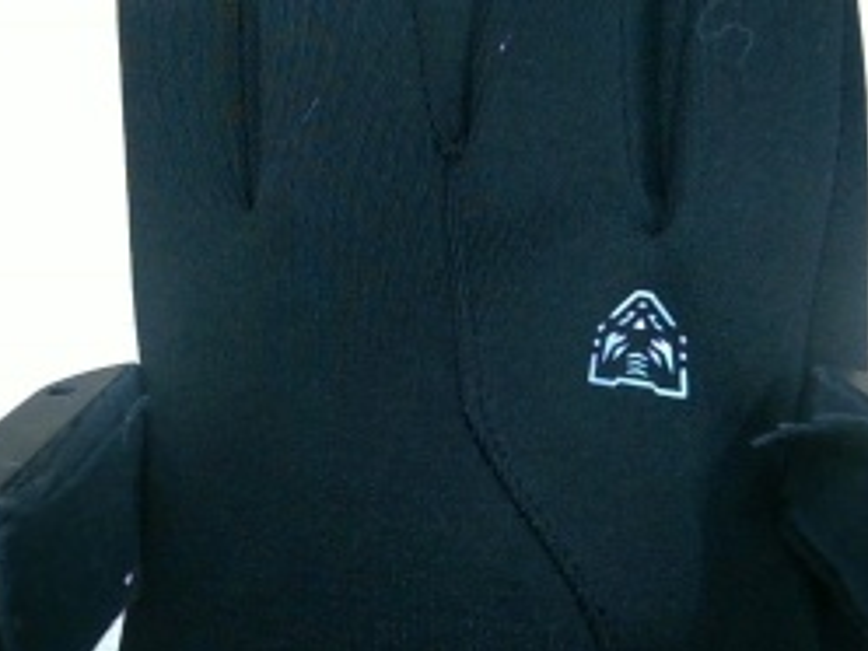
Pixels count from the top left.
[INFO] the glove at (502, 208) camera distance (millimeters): 97
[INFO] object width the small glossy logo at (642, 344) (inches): 0.5
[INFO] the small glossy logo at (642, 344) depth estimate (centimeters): 9.6
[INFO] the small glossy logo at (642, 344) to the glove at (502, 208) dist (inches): 1.0
